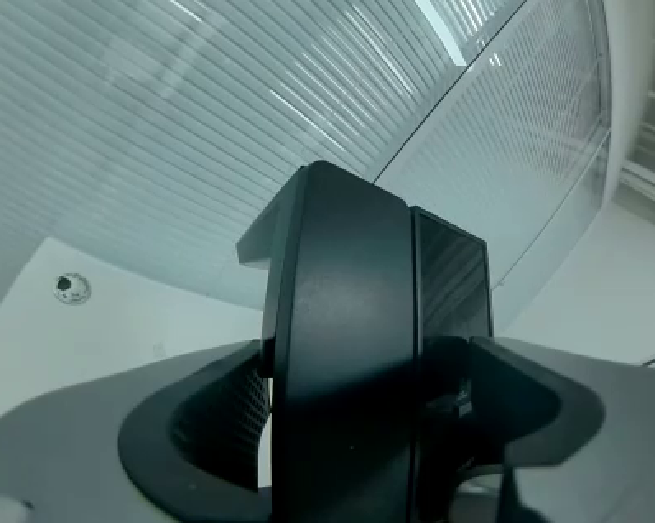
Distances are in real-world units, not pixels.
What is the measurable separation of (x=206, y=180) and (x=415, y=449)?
0.490 m

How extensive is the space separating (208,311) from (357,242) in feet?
1.703

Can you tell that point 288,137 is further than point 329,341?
Yes

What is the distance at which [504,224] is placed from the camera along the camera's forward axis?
0.866 m

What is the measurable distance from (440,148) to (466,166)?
13.5 centimetres

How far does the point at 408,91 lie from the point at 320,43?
0.216m

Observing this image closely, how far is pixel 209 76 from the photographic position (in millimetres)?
323

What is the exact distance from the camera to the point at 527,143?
638 mm

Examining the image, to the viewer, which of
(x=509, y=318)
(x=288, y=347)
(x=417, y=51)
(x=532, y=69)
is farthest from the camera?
(x=509, y=318)

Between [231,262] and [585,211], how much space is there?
2.260m

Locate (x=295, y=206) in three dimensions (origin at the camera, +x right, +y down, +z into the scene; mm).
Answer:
(-13, -21, 94)

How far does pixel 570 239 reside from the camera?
1.392 metres

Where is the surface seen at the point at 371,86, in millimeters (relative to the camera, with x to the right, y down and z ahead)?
(78, -345, 410)

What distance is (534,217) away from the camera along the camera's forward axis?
942 millimetres

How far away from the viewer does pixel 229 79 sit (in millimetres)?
337

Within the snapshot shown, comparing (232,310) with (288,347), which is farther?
(232,310)

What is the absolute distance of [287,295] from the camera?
0.283ft

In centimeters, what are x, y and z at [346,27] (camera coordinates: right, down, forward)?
(1.9, -41.1, 32.2)

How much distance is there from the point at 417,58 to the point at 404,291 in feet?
1.765

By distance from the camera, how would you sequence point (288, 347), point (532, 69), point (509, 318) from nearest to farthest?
point (288, 347)
point (532, 69)
point (509, 318)

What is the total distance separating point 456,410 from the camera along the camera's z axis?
0.104m

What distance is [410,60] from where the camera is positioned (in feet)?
1.270

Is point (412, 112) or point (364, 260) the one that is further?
point (412, 112)
